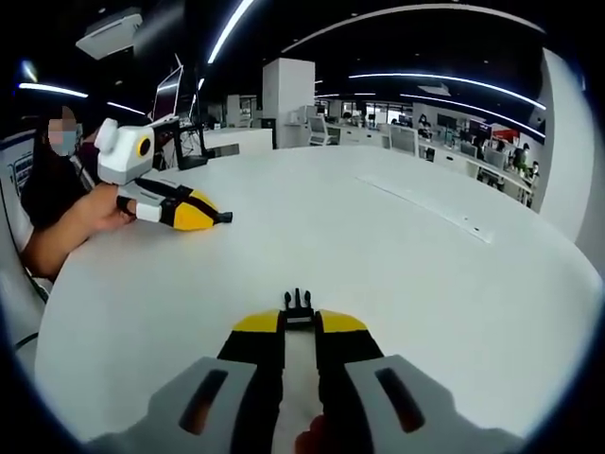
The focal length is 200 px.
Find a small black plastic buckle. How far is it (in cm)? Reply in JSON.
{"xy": [299, 316], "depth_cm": 12.6}
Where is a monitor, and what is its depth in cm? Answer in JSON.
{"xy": [166, 94], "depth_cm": 59.1}
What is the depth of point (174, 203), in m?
0.20
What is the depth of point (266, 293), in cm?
15.0
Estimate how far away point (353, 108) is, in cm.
470.3
